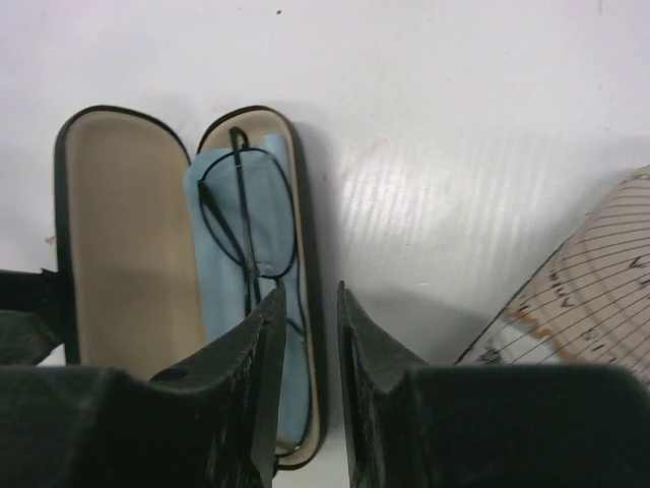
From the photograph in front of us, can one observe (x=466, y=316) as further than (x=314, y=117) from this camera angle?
No

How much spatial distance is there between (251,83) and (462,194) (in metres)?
0.117

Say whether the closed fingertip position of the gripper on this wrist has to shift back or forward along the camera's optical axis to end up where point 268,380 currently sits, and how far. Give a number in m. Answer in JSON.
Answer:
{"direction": "back", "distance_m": 0.045}

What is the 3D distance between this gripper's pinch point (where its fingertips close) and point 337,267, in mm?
37

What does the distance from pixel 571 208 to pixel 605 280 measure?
0.044 m

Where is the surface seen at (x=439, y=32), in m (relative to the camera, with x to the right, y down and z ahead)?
(0.046, -0.089, 0.164)

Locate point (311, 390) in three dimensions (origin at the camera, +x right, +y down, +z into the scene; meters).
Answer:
(-0.007, 0.061, 0.168)

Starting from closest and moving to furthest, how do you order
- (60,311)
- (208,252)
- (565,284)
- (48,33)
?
(565,284) < (60,311) < (208,252) < (48,33)

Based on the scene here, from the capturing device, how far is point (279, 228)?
0.169 meters

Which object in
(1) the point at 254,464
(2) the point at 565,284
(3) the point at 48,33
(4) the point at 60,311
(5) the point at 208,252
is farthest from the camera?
(3) the point at 48,33

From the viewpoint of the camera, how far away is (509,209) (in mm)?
155

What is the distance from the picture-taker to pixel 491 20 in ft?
0.514

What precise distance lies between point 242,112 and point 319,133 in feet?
0.118

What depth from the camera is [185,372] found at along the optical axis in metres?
0.075

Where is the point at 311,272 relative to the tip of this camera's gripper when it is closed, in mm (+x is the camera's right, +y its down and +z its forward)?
(-1, -8, 31)

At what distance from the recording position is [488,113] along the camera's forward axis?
15.8 centimetres

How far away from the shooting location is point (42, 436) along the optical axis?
0.101 feet

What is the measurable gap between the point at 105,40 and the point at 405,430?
281 millimetres

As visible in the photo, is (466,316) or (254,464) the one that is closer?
(254,464)

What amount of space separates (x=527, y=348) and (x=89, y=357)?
0.508ft

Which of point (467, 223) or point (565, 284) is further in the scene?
point (467, 223)

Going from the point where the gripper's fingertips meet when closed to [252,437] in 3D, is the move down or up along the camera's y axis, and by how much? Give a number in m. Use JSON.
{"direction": "down", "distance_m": 0.021}

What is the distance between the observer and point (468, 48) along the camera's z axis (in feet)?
0.525

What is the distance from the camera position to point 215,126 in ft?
0.607

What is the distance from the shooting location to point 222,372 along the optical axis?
76 millimetres

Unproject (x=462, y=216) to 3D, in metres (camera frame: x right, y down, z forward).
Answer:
(0.055, -0.012, 0.162)

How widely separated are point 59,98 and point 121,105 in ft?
0.183
